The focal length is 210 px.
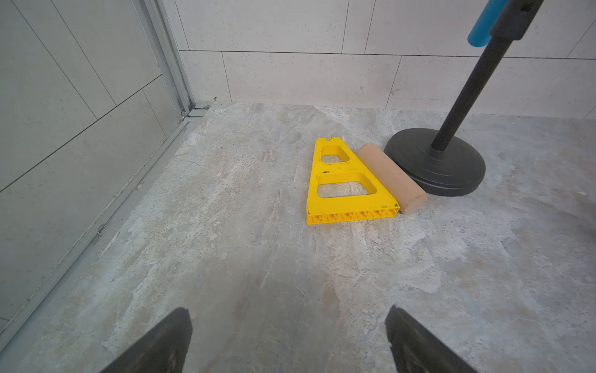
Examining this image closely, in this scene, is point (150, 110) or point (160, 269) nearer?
point (160, 269)

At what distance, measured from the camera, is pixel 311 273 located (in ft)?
0.593

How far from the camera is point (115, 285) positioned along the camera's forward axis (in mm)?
181

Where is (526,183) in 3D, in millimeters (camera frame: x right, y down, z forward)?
(276, -14, 241)

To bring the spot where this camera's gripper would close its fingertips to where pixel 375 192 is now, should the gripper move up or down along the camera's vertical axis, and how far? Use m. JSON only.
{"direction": "up", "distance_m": 0.053}

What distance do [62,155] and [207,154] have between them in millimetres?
154

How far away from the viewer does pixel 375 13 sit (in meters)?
0.304

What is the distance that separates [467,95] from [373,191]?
12.8cm

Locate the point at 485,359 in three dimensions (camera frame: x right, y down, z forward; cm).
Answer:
(13.4, 10.3, 14.1)

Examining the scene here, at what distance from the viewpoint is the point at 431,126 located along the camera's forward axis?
12.92 inches

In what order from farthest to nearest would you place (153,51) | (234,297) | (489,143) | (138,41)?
(153,51)
(138,41)
(489,143)
(234,297)

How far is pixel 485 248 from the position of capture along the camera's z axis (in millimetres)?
191

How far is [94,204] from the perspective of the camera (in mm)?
268

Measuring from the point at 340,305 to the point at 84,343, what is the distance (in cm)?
19.3

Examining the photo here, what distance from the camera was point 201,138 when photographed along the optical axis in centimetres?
32.3

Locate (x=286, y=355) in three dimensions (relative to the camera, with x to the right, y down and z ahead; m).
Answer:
(-0.001, 0.104, 0.145)

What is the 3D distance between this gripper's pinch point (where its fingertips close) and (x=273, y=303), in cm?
7.8

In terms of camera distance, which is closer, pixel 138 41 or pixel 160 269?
pixel 160 269

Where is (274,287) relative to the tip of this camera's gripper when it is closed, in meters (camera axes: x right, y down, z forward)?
(-0.012, 0.021, 0.079)

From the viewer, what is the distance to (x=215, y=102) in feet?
1.322

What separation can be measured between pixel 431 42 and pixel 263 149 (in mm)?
298

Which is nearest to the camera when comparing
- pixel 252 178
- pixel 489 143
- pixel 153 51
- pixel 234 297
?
pixel 234 297

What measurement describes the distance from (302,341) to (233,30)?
41.7cm

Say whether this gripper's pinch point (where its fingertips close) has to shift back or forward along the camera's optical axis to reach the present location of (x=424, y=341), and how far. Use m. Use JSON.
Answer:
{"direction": "back", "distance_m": 0.026}

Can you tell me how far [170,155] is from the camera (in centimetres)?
30.5

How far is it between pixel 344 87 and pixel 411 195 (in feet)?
0.793
